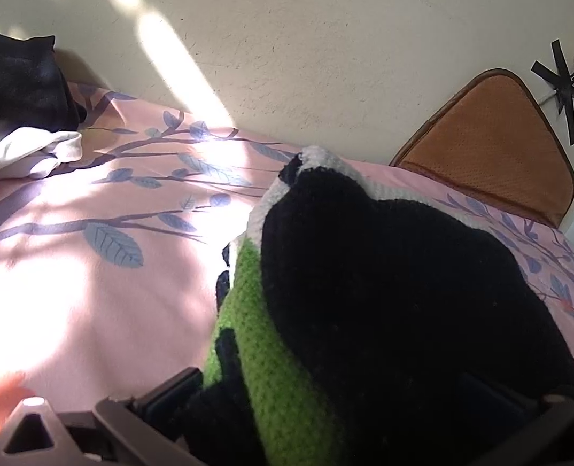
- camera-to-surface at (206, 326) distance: 0.185 m
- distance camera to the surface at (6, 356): 0.126 m
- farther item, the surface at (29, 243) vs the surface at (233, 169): The surface at (233, 169)
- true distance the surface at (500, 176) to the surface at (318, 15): 0.368 m
